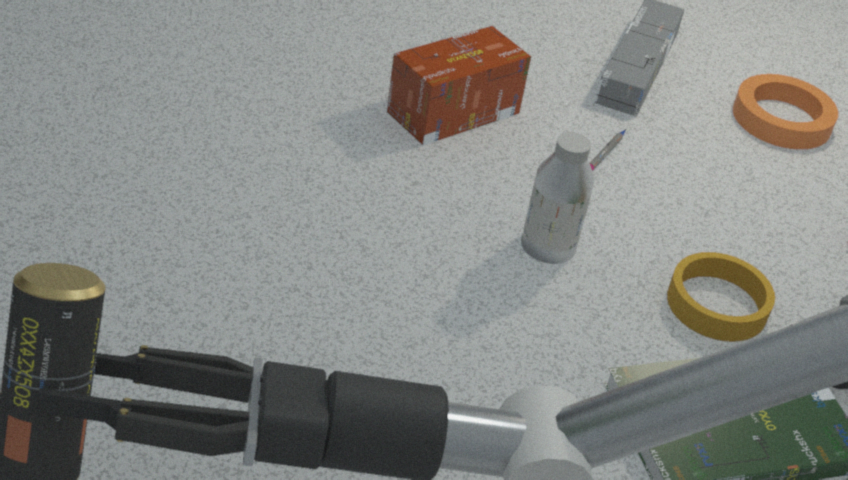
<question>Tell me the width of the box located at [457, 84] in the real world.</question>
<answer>Something like 0.09 m.</answer>
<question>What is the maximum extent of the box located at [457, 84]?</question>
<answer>It's about 0.15 m long.</answer>
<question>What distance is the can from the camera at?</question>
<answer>Close to 0.72 m.</answer>
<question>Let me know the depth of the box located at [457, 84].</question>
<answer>Roughly 1.22 m.</answer>
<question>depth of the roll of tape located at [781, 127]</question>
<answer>Its depth is about 1.30 m.</answer>
